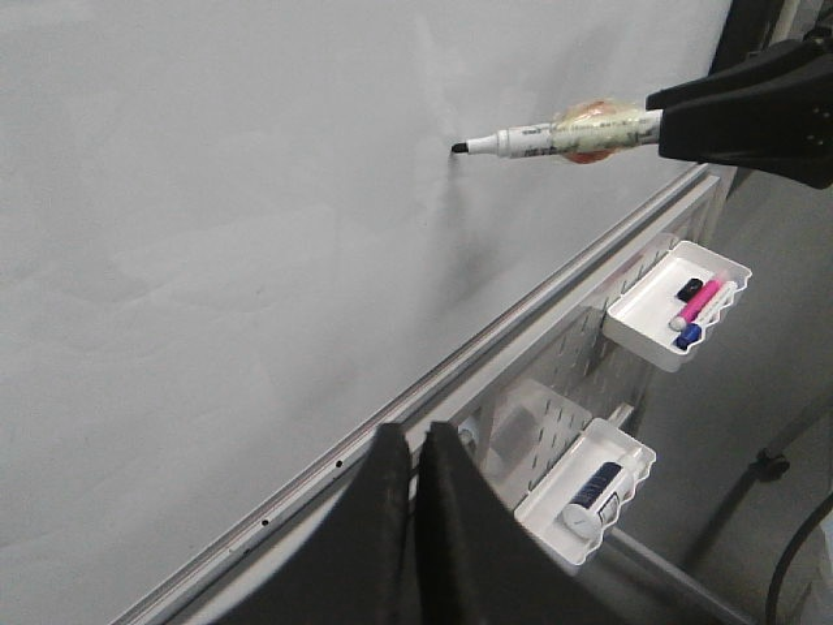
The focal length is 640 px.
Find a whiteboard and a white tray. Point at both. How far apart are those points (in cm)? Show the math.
Whiteboard: pixel (250, 244), depth ~ 23.2 cm
White tray: pixel (638, 319), depth ~ 63.2 cm
Gap in the image plane ~ 28.1 cm
Depth gap = 63.2 - 23.2 = 40.0 cm
Straight-line distance = sqrt(gap in the image plane**2 + depth gap**2) = sqrt(28.1**2 + 40.0**2) = 48.9 cm
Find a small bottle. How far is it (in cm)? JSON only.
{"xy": [594, 507], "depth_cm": 67.7}
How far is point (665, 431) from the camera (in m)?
1.330
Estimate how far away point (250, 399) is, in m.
0.263
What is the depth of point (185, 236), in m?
0.209
